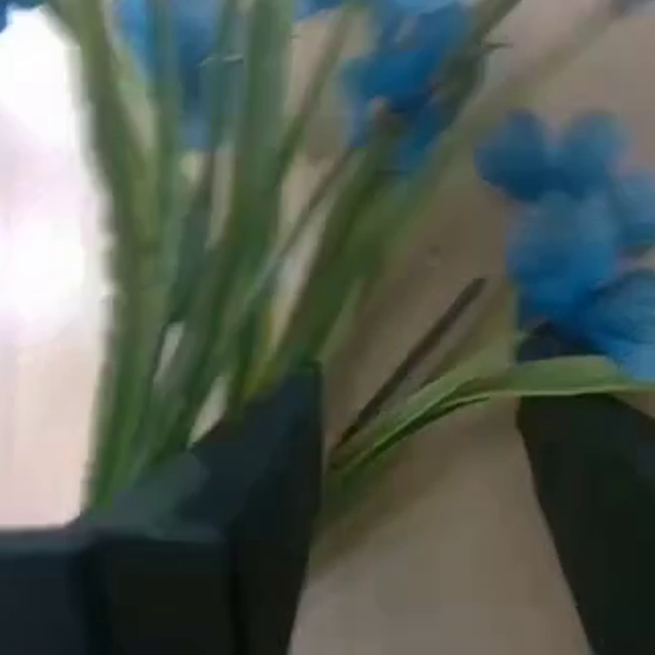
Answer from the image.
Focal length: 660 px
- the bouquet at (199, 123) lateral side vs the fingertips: left
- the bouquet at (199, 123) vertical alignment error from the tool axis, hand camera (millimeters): 38 up
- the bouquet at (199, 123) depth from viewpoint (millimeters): 136
